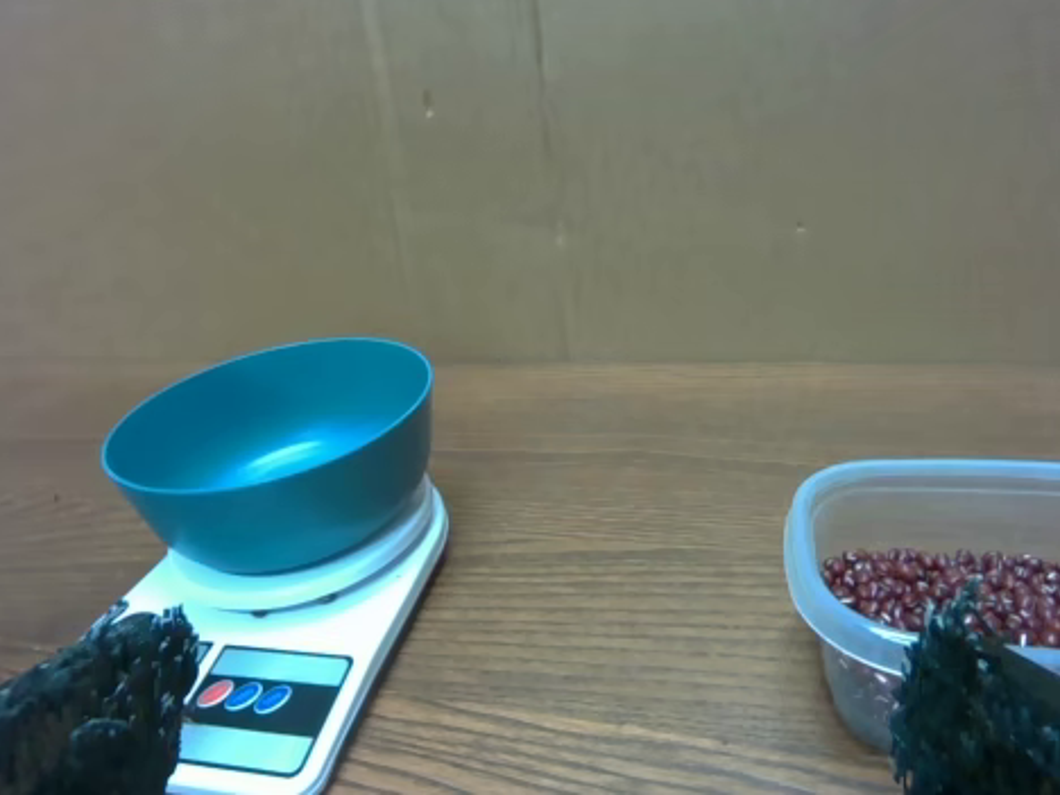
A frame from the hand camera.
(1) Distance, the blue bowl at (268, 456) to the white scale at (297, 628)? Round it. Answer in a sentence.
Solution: The 3D distance between the blue bowl at (268, 456) and the white scale at (297, 628) comes to 0.14m.
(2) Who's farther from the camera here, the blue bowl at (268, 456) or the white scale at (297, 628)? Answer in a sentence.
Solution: Seen from the camera, of the blue bowl at (268, 456) and the white scale at (297, 628) the further one is the blue bowl.
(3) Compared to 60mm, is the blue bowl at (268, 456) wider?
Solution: yes
